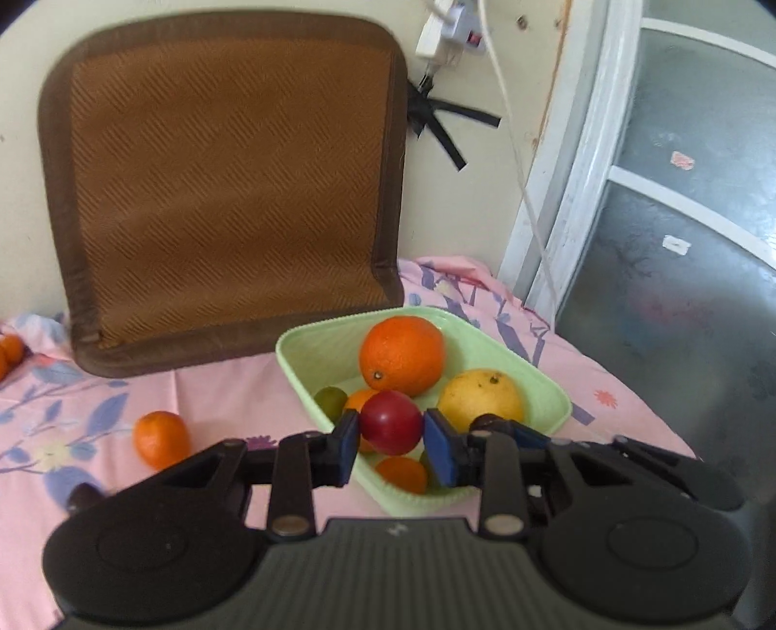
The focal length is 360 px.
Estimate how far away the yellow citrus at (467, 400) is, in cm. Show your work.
True size ≈ 6.1 cm
Endpoints: (435, 406), (521, 392)
Size in pixels = sqrt((521 - 435)^2 + (406 - 392)^2) = 87 px
Depth = focal length * true size / size in pixels = 360 * 6.1 / 87 = 25.2 cm
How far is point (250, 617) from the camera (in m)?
0.036
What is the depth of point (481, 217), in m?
0.527
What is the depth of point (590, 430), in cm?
30.0
